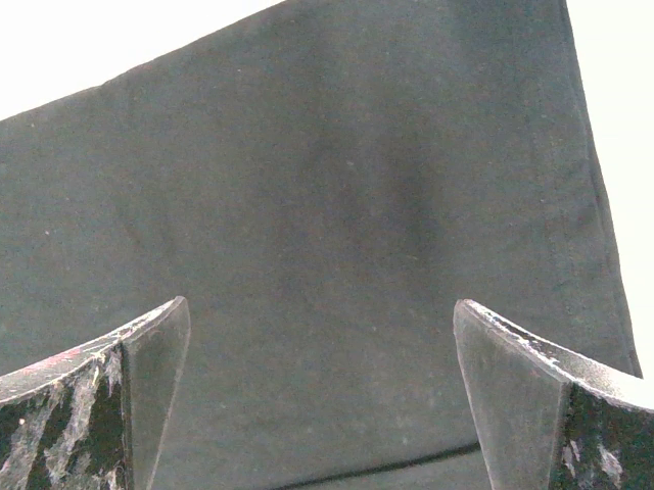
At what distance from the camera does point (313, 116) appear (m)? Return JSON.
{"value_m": 0.21}
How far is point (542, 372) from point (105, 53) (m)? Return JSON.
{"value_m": 0.25}
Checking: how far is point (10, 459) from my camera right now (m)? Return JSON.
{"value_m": 0.07}
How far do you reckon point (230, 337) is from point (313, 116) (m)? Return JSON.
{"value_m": 0.12}
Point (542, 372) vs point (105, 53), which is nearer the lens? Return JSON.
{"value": "point (542, 372)"}
